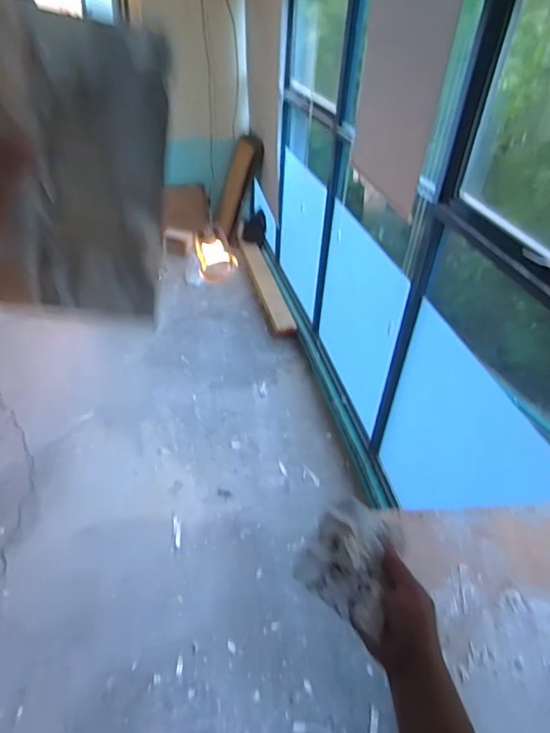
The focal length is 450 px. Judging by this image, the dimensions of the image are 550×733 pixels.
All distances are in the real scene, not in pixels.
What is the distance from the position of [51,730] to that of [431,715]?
2211 mm

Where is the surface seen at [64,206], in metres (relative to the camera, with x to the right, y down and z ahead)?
(-0.146, -0.111, 0.313)

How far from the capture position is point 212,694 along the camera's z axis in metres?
2.036

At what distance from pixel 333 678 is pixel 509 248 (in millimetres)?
1974

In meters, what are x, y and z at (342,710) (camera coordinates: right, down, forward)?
(0.296, 1.510, 1.985)

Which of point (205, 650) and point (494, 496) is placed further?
point (205, 650)

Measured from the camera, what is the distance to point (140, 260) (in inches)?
13.19

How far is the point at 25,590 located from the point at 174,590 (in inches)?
30.32

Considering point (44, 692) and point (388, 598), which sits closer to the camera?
point (388, 598)

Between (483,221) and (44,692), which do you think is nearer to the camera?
(483,221)

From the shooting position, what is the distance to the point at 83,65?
267 millimetres

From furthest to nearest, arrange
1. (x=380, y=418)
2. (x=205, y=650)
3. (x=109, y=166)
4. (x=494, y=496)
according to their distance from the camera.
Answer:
1. (x=380, y=418)
2. (x=205, y=650)
3. (x=494, y=496)
4. (x=109, y=166)

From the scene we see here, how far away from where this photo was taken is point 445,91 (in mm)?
1663

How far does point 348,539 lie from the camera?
529 mm

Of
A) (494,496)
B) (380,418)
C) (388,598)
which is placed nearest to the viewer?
(388,598)

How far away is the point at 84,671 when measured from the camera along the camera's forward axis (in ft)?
6.914

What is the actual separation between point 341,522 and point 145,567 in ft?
7.427

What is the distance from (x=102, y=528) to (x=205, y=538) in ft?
1.992

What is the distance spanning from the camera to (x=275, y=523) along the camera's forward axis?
262.8 centimetres

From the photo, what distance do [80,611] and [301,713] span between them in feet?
3.897

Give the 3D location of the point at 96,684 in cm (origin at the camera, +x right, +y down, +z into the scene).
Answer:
(-81.5, 145.0, 206.0)

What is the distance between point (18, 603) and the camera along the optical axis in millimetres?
2297

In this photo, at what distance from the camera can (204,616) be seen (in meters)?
2.274
